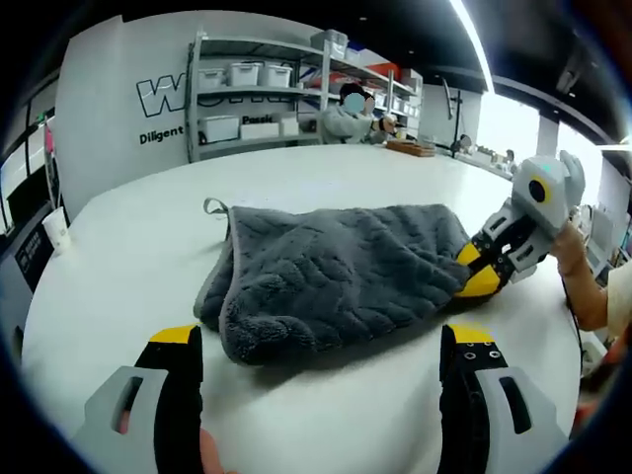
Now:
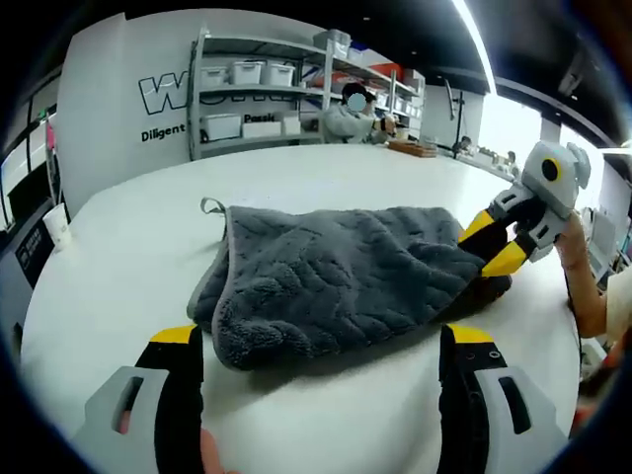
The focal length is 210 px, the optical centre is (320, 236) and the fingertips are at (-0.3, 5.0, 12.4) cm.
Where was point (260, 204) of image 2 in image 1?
[261, 205]
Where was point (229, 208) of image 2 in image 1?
[232, 209]
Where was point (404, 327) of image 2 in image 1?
[406, 320]
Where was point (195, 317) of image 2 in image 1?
[201, 316]
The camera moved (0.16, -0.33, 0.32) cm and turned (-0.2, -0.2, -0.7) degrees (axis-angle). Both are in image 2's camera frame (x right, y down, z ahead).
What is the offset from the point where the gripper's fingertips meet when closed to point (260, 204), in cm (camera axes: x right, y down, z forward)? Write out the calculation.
Match in image 1: (261, 205)
Lens distortion: small
With the camera's turn undone = (261, 205) rotated by (0.2, 0.2, 0.7) degrees = (262, 204)
Parallax in x = 262 - 260 = 2 px, too small to triangulate
Depth by eye ≈ 34.9 cm
Right of the camera ≈ -10.3 cm
Down from the camera ≈ -5.5 cm
Offset = (right, down, depth) - fingertips = (-10.3, -5.5, 34.9) - (-0.3, 5.0, 12.4) = (-10.0, -10.5, 22.5) cm
Between the fingers? no
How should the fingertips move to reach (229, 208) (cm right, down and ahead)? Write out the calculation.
Match in image 1: (232, 209)
Lens distortion: small
With the camera's turn undone = (232, 209) rotated by (0.2, 0.2, 0.7) degrees = (233, 207)
Parallax in x = 233 - 229 = 4 px, too small to triangulate
Depth by eye ≈ 21.9 cm
Right of the camera ≈ -10.1 cm
Down from the camera ≈ -3.2 cm
Offset = (right, down, depth) - fingertips = (-10.1, -3.2, 21.9) - (-0.3, 5.0, 12.4) = (-9.8, -8.2, 9.5) cm
Between the fingers? no
